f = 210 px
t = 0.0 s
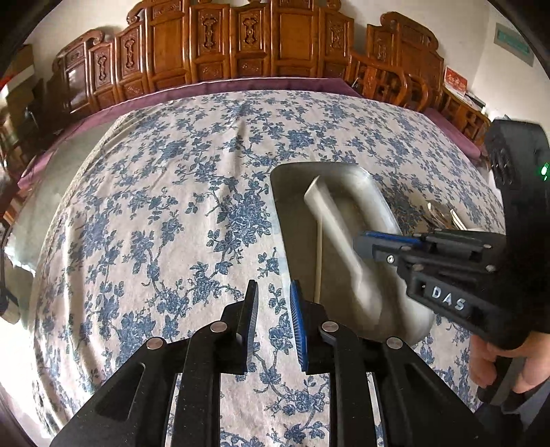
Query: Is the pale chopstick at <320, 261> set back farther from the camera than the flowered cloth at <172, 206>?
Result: No
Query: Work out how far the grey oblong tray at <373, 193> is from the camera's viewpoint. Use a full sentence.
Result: From where the picture was taken, the grey oblong tray at <373, 193> is about 8.8 inches away.
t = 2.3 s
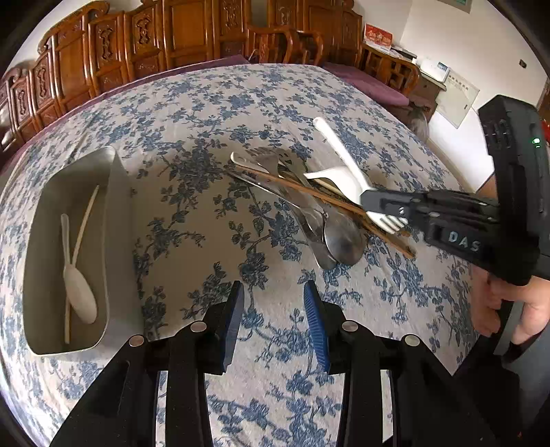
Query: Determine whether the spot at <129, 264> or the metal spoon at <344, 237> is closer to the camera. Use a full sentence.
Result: Checking the spot at <129, 264> against the metal spoon at <344, 237>, the one with less depth is the spot at <129, 264>.
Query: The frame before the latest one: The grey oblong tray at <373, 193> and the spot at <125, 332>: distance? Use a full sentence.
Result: Measured in 3D, the distance from the grey oblong tray at <373, 193> to the spot at <125, 332> is 12.4 inches.
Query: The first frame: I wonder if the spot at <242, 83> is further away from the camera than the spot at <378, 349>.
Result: Yes
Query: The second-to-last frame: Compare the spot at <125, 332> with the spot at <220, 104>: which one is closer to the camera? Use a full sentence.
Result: Between the spot at <125, 332> and the spot at <220, 104>, the one that comes first in depth is the spot at <125, 332>.
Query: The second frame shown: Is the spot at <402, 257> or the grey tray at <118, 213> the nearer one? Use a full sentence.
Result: Of the spot at <402, 257> and the grey tray at <118, 213>, the one in front from the camera's view is the grey tray at <118, 213>.
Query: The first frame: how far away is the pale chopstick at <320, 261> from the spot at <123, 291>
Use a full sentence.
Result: The spot at <123, 291> and the pale chopstick at <320, 261> sit about 8.8 inches from each other.
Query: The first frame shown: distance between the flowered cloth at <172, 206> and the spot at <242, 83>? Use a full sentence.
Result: The vector from the flowered cloth at <172, 206> to the spot at <242, 83> has a length of 35.5 inches.
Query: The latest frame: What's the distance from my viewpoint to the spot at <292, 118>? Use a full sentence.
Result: The photo places the spot at <292, 118> at a depth of 12.1 inches.
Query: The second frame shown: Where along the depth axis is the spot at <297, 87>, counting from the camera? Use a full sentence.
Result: In camera coordinates, the spot at <297, 87> has a depth of 15.5 inches.
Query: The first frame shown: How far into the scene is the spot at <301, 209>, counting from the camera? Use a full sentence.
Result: The camera sees the spot at <301, 209> at a depth of 10.0 inches.
